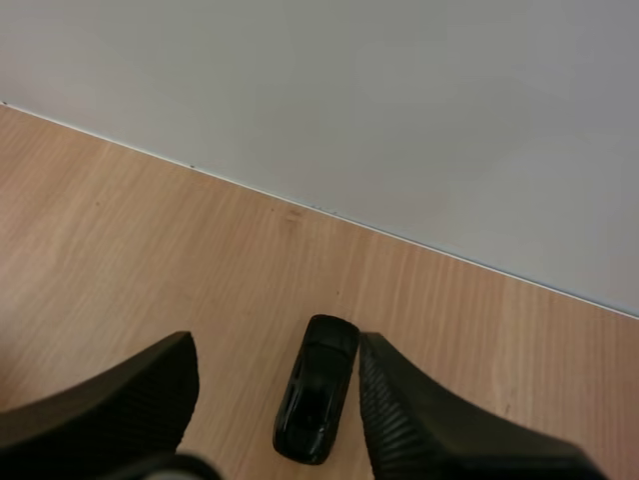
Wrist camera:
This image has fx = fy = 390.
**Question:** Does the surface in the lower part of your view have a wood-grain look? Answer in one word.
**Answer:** Yes

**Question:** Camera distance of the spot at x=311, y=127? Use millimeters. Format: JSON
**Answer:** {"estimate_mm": 172}

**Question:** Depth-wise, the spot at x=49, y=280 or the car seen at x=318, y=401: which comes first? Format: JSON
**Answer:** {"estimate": "car seen at x=318, y=401"}

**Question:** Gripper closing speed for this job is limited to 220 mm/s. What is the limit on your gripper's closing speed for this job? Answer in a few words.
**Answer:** 220 mm/s

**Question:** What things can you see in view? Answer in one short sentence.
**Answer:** I can see a black toy car, a wood-grain surface, a plain pale grey surface and my two dark gripper fingers.

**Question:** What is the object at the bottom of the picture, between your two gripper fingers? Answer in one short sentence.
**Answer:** It is a shiny black toy car.

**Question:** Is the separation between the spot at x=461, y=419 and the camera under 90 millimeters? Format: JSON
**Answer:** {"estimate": true}

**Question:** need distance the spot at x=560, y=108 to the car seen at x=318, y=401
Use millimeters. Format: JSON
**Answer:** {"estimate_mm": 145}

